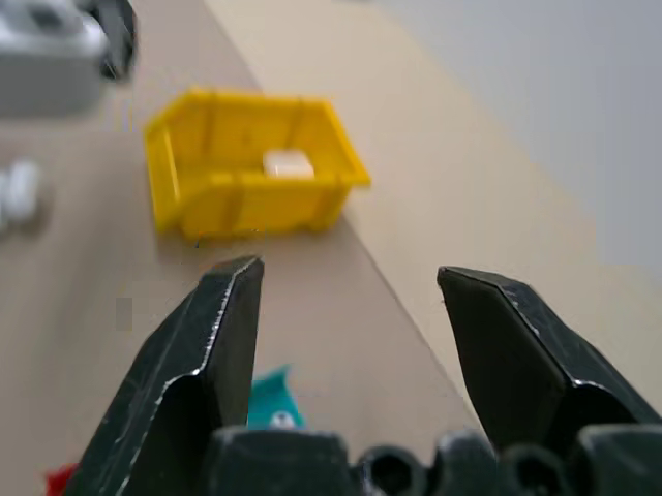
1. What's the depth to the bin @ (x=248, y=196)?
~315 mm
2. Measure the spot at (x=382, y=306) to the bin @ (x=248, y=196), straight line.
~146 mm
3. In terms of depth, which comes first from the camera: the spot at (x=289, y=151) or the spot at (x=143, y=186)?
the spot at (x=143, y=186)
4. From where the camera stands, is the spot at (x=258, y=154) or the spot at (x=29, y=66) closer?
the spot at (x=29, y=66)
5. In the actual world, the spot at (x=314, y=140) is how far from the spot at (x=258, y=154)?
~58 mm
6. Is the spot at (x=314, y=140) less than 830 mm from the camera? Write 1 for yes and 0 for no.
1
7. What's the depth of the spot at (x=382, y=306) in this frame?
~354 mm
